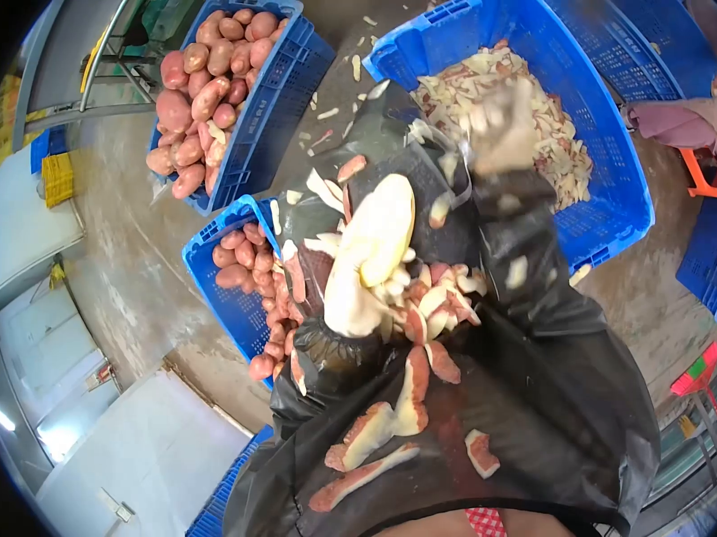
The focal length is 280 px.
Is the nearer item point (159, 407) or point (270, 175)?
point (270, 175)

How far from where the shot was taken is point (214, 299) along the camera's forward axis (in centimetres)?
79.0

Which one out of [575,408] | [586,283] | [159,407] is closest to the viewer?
[575,408]

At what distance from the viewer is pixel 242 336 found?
2.693 ft

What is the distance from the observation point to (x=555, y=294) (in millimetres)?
260

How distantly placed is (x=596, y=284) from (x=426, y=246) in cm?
73.3

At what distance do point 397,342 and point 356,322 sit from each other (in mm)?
121

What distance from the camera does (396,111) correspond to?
323 mm

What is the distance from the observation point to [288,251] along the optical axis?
16.08 inches

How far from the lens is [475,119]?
230 millimetres

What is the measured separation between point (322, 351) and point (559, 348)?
23.6 centimetres

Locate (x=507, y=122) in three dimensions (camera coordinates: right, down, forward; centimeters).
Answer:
(14.8, -14.9, 21.9)

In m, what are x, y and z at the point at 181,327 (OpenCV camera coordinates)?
(-1.122, 0.369, 1.435)

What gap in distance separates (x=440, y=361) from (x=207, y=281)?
772 millimetres

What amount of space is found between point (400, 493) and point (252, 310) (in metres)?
0.848

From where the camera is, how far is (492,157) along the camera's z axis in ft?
0.812

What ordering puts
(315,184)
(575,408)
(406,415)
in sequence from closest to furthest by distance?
(575,408) < (406,415) < (315,184)

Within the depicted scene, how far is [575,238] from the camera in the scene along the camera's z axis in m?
0.460

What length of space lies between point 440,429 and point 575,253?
1.541 feet

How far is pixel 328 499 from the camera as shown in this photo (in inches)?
6.19

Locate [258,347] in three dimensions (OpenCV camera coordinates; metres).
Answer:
(-0.337, 0.261, 0.848)

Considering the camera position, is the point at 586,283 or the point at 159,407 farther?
the point at 159,407

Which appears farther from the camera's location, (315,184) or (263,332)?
(263,332)
